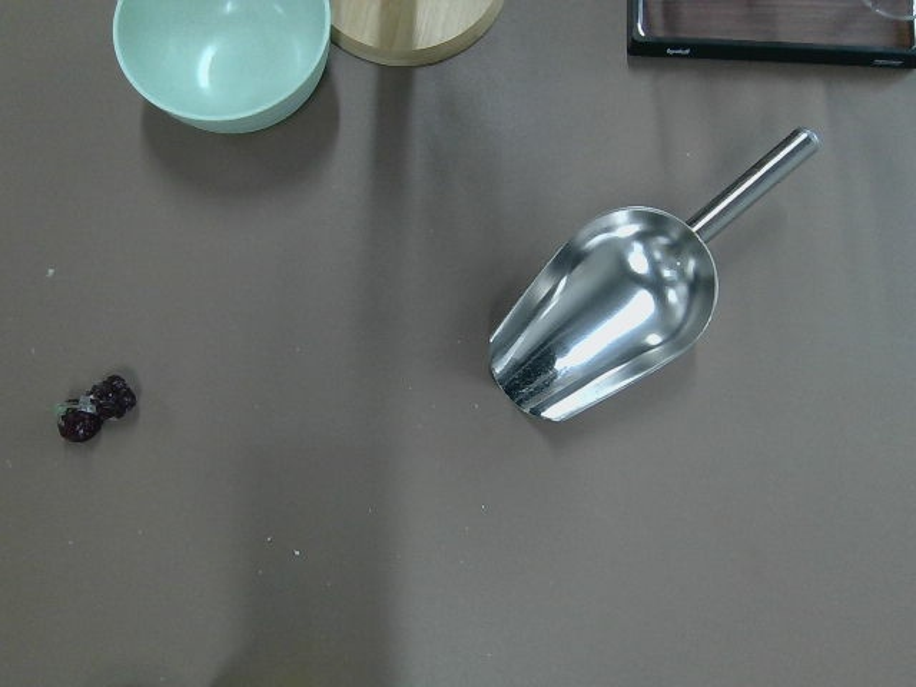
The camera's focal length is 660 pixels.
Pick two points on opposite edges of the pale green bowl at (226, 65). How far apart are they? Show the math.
Real span ~ 12.3 cm
Edges: (120, 66), (324, 66)
Span in the image = 324 - 120 = 204 px
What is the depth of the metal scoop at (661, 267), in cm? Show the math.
Real span ~ 9.0 cm
Edges: (624, 207), (702, 333)
Span in the image = sqrt((702 - 624)**2 + (333 - 207)**2) = 148 px
Depth = focal length * real span / span in the image = 660 * 9.0 / 148 = 40.1 cm
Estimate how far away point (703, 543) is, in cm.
41.1
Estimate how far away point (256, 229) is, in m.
0.44
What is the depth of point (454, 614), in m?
0.40
